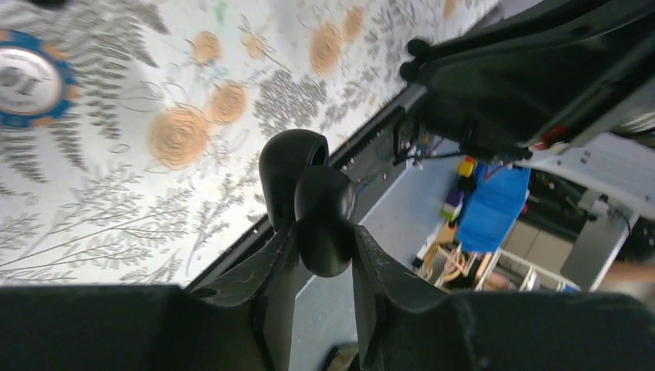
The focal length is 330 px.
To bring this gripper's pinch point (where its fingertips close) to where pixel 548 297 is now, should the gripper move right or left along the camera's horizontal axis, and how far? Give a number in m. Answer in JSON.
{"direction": "right", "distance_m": 0.025}

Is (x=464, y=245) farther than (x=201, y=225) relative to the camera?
Yes

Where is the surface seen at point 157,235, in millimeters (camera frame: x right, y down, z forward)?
(-118, 32, 226)

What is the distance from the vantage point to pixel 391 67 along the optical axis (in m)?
0.386

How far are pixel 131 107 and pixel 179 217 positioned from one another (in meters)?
0.084

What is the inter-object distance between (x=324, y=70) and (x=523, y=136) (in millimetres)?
172

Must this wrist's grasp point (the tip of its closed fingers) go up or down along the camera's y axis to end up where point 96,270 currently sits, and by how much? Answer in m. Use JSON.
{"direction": "down", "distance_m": 0.031}

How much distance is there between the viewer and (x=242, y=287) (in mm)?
78

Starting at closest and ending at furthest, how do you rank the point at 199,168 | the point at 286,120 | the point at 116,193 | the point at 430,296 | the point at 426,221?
the point at 430,296 < the point at 116,193 < the point at 199,168 < the point at 286,120 < the point at 426,221

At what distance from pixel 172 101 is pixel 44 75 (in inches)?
2.43

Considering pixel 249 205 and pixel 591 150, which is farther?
pixel 591 150

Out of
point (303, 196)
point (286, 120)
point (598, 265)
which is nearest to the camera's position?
point (303, 196)

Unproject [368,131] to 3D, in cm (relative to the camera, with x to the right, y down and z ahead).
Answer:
(4.7, -6.9, 40.3)

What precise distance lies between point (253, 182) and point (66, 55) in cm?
15.3

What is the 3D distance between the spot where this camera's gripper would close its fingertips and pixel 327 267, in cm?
2.1

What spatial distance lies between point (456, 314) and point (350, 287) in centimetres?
54.9

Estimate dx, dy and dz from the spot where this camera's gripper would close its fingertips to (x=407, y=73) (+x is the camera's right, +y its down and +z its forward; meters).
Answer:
(0.049, -0.087, 0.047)

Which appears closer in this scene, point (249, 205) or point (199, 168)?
point (199, 168)

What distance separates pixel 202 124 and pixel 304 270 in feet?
0.789

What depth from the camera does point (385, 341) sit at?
0.062m

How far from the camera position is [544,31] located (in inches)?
7.29

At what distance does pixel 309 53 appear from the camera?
27.2 centimetres

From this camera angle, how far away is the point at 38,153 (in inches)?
6.14

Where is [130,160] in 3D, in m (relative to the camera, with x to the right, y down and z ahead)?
(-0.115, -0.017, 0.191)

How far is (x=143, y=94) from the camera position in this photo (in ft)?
0.599

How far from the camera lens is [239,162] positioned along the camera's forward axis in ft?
0.849

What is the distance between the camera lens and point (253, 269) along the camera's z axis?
92mm
